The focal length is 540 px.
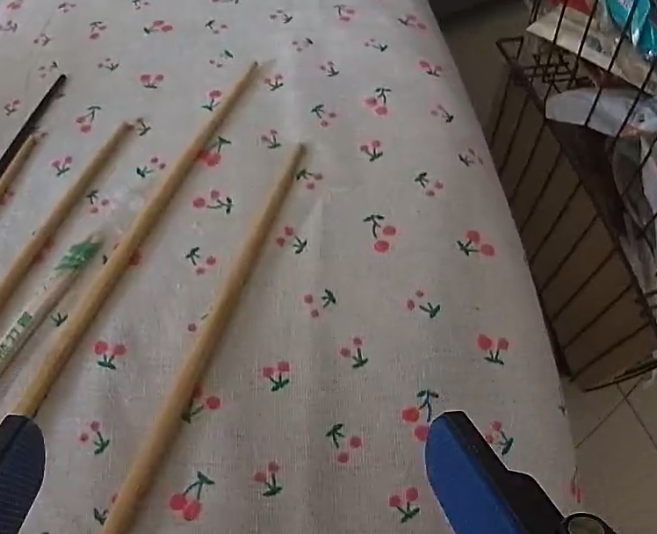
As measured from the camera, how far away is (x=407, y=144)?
24.8cm

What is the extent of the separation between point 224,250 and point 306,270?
0.117 ft

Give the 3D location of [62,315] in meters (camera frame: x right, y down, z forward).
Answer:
(-0.109, 0.020, 0.204)

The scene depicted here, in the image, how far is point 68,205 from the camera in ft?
0.744

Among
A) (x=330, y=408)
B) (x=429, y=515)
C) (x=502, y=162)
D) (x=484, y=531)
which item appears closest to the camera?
(x=484, y=531)

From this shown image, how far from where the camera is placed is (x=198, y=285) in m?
0.214

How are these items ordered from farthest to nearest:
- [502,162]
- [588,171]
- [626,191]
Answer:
[502,162] > [588,171] > [626,191]

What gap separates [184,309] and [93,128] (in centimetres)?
11.7

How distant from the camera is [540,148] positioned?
431 mm

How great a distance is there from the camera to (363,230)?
0.226 meters

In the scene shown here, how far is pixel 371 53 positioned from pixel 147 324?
184 mm

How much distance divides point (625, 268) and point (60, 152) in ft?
1.207

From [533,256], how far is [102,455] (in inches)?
17.20

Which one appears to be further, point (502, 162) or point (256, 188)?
point (502, 162)

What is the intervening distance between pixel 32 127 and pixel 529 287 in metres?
0.258

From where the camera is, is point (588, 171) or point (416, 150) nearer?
point (416, 150)

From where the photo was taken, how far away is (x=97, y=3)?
0.987 feet

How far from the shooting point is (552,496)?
17.6cm

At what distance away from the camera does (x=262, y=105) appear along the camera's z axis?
0.853 feet

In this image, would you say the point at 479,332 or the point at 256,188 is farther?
the point at 256,188

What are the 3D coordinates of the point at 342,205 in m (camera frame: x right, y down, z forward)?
(0.006, -0.026, 0.232)

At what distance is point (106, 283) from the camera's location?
208mm

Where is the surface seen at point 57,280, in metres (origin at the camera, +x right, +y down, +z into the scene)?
(-0.113, 0.006, 0.207)
